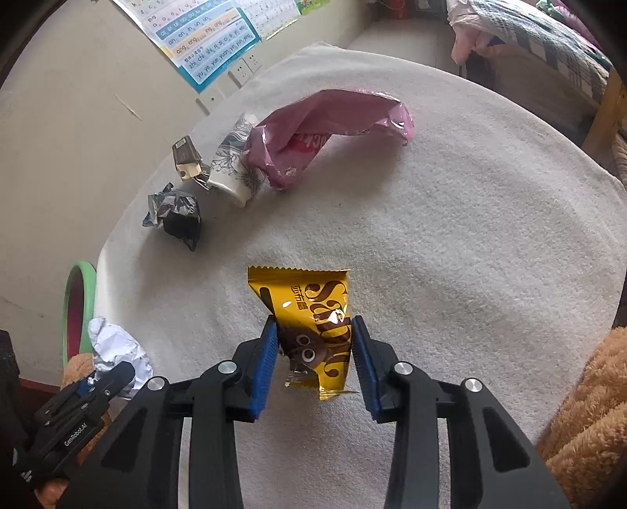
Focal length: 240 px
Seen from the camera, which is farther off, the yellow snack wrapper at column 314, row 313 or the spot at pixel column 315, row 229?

The spot at pixel column 315, row 229

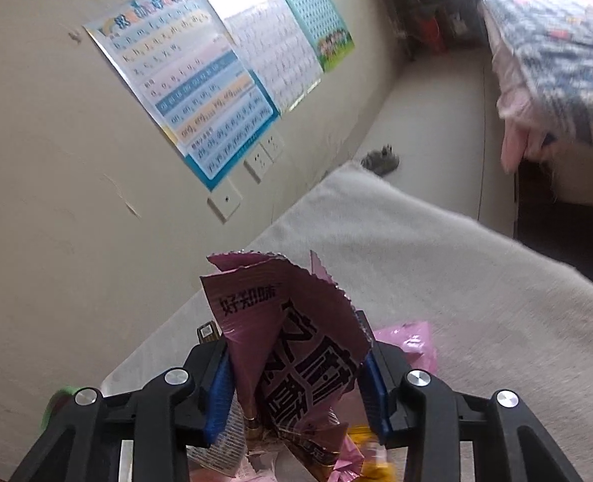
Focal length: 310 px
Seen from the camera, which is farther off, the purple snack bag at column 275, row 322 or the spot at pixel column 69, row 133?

The spot at pixel column 69, row 133

